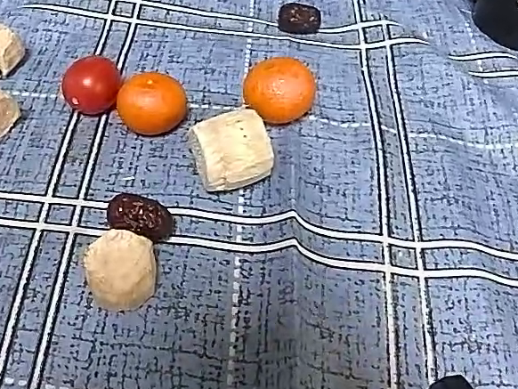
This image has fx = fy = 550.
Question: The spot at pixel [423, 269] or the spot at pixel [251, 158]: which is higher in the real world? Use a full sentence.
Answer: Of the spot at pixel [423, 269] and the spot at pixel [251, 158], the spot at pixel [251, 158] is higher.

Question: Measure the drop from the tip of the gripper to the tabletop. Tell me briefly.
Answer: The tool tip's height over the tabletop is 2.5 inches.

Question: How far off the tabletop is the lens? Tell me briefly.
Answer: The lens's height over the tabletop is 7.5 inches.

